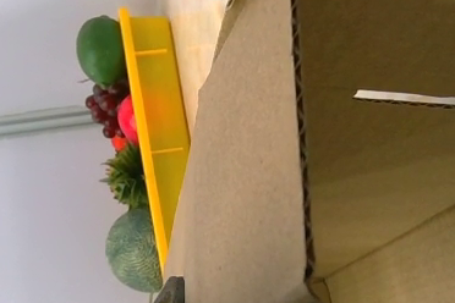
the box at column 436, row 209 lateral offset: 8 cm right
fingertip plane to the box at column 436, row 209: 3 cm
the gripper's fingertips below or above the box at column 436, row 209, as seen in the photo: below
